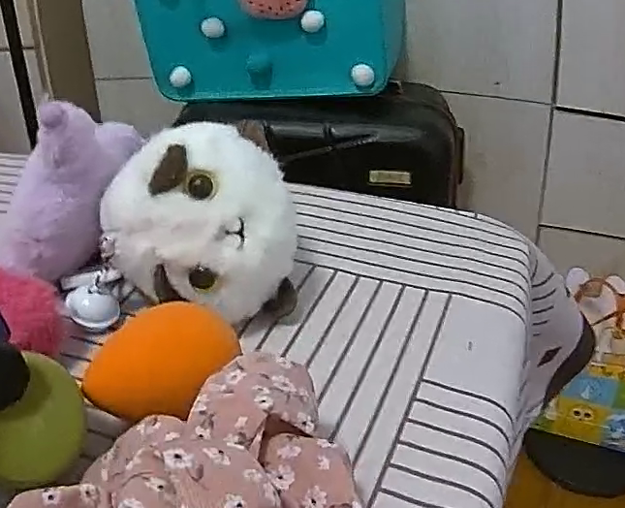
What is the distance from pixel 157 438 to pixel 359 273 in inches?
7.43

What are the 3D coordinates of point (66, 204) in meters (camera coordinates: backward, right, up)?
(-0.265, -0.093, 0.021)

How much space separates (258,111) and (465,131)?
32.9cm

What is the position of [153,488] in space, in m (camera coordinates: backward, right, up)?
(-0.123, -0.028, -0.042)

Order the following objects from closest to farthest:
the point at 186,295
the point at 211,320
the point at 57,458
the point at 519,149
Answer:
the point at 57,458
the point at 211,320
the point at 186,295
the point at 519,149

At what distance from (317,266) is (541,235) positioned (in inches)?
33.29

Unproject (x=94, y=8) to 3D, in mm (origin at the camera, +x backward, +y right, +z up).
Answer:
(-1047, -319, 393)

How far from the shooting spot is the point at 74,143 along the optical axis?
252 millimetres

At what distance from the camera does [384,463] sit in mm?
219

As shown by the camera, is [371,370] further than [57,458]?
Yes

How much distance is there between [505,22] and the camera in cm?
94.6

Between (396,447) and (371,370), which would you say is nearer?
(396,447)

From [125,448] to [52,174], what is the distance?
15.6cm

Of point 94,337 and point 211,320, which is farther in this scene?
point 94,337

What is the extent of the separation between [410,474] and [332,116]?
689mm

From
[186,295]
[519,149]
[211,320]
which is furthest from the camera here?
[519,149]

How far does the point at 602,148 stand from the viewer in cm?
99.7

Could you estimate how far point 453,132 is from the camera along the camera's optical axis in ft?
2.850

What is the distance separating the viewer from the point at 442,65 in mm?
997

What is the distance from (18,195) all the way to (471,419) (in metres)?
0.189

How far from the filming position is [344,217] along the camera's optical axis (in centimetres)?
36.2

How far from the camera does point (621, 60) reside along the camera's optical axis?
92.7 centimetres

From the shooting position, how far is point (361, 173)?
2.811 feet
